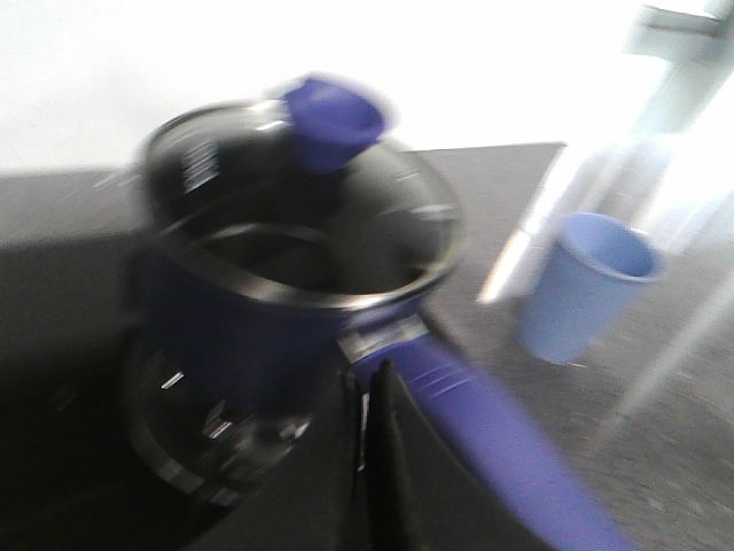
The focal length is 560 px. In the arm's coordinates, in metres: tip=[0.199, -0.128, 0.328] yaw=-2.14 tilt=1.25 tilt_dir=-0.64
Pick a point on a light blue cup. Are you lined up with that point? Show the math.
Light blue cup: at (582, 307)
Spot straight below the gripper: below the image
Gap right in the image ~ 0.207 m
Gap up in the image ~ 0.236 m
Image right, in the arm's axes = (cos(yaw), sin(yaw)) = (cos(-2.14), sin(-2.14)) = (-0.539, -0.842)
Image up, in the arm's axes = (-sin(yaw), cos(yaw)) = (0.842, -0.539)
Move = gap right * image right + gap up * image up = 0.207 * (-0.539, -0.842) + 0.236 * (0.842, -0.539) = (0.087, -0.301) m
Goal = tip + move = (0.199, -0.128) + (0.087, -0.301) = (0.286, -0.429) m
Distance to move = sqrt(0.087**2 + (-0.301)**2) = 0.313 m
Lined up (within 0.02 m)? 0.313 >= 0.02, so no
